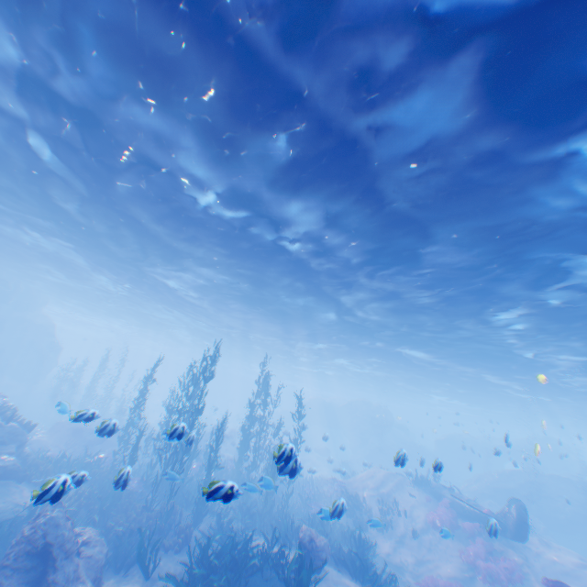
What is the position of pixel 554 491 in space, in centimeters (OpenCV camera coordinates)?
(2212, 1675, 2488)

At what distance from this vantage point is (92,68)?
24.4 feet

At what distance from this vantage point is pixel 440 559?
14852mm

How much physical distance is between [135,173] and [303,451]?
35195mm

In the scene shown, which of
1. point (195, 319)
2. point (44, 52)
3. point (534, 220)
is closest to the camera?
point (44, 52)

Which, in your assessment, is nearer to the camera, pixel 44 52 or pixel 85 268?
pixel 44 52

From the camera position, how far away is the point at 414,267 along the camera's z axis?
12766 mm

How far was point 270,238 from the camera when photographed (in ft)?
42.8

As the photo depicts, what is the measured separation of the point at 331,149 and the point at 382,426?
4153 cm

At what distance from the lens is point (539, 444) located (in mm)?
37375

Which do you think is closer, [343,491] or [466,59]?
[466,59]

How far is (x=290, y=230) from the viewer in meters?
12.2

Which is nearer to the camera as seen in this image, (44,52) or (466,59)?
(466,59)

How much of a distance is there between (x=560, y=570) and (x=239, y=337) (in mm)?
29164

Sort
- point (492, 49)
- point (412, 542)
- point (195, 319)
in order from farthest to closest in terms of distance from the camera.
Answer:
point (195, 319) → point (412, 542) → point (492, 49)

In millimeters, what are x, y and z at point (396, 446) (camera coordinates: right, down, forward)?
(13579, 20097, 38625)

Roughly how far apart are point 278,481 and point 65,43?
2821cm

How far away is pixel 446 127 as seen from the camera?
6.92m

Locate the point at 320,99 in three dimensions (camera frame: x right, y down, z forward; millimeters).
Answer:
(639, -4580, 6930)

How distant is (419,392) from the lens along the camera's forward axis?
44.0m

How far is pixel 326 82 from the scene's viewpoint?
258 inches

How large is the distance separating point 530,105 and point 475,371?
84.0 ft

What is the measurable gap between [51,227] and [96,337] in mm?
68316
